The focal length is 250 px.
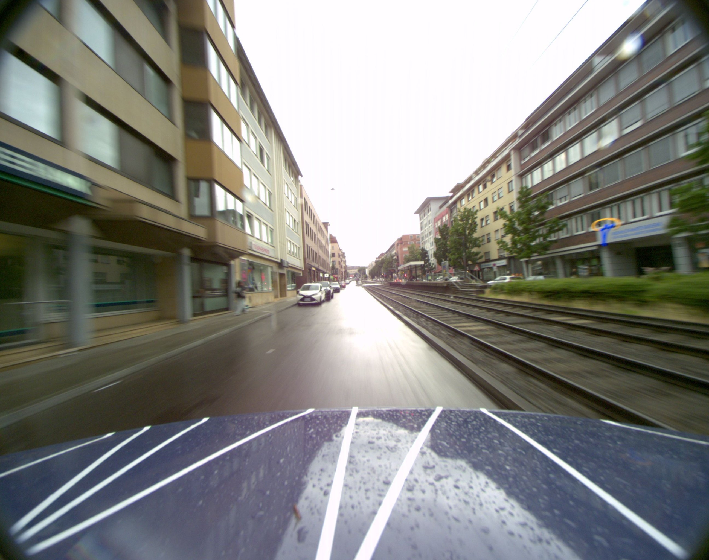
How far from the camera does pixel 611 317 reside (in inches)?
306

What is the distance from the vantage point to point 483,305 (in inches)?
545

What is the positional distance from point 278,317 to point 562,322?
36.9ft

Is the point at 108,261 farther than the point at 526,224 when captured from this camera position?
No

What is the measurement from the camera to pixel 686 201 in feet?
36.1

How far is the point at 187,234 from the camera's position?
8.10 meters

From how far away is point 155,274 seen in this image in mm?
9187

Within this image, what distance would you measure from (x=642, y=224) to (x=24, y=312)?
29.1 m

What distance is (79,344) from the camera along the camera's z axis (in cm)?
570

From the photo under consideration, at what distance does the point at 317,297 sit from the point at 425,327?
31.7 feet

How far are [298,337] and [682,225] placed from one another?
757 inches

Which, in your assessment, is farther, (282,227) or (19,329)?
(282,227)

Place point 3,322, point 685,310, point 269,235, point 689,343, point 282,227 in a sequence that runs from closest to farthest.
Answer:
1. point 689,343
2. point 3,322
3. point 685,310
4. point 269,235
5. point 282,227

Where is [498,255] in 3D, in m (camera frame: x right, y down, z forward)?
(20.27, -3.81, 35.34)

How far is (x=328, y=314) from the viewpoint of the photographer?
12.5 m

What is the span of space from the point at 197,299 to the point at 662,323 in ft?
49.8

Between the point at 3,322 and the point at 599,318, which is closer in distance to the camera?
the point at 3,322

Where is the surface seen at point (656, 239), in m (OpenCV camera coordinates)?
(21.78, -3.13, 18.07)

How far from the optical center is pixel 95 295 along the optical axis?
7.49 m

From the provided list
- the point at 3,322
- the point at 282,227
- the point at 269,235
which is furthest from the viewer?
the point at 282,227

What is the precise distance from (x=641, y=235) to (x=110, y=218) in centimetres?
2734

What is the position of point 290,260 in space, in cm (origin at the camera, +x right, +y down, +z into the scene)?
(-652, -220, 2490)

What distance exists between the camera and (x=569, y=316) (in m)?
8.43
